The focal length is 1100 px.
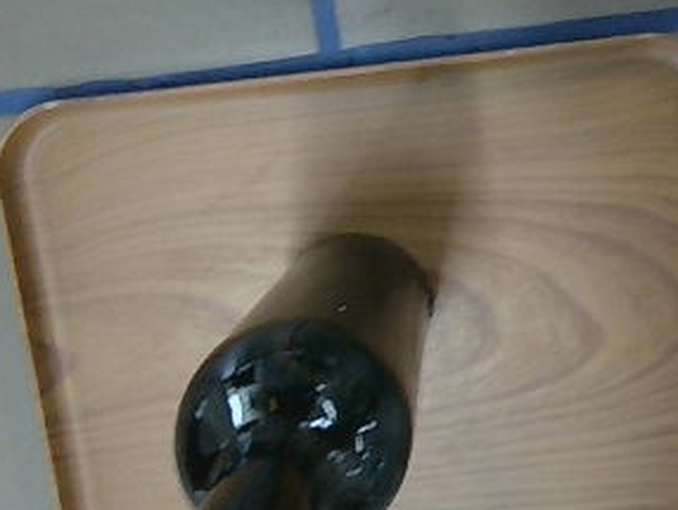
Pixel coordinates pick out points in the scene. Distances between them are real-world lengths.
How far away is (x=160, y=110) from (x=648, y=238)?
0.710 feet

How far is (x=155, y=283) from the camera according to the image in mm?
499

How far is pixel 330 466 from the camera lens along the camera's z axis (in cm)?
31.1

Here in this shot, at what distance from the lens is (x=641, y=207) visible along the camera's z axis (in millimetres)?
463

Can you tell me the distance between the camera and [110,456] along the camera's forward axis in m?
0.521

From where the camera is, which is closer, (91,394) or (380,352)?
(380,352)

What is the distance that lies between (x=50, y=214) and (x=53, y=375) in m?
0.073

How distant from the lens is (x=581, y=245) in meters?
0.470

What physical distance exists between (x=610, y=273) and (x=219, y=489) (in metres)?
0.235

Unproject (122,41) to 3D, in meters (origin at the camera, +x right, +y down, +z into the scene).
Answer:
(-0.090, -0.090, 0.479)

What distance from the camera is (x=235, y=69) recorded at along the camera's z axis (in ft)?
1.559

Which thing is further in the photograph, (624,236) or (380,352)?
(624,236)

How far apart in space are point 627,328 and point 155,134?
22.1 cm

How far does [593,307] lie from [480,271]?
0.053m

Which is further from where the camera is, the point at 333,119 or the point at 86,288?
the point at 86,288

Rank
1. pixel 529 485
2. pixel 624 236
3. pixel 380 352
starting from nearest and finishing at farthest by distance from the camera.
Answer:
pixel 380 352, pixel 624 236, pixel 529 485

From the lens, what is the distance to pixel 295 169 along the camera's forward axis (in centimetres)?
48.0

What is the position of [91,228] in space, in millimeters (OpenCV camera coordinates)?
(-106, -12, 498)

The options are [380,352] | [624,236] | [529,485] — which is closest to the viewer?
[380,352]

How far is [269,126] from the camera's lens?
478 mm

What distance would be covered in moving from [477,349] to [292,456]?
195 millimetres

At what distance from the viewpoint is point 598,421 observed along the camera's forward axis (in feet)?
1.597

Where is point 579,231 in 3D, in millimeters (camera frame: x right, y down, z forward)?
(104, -10, 469)
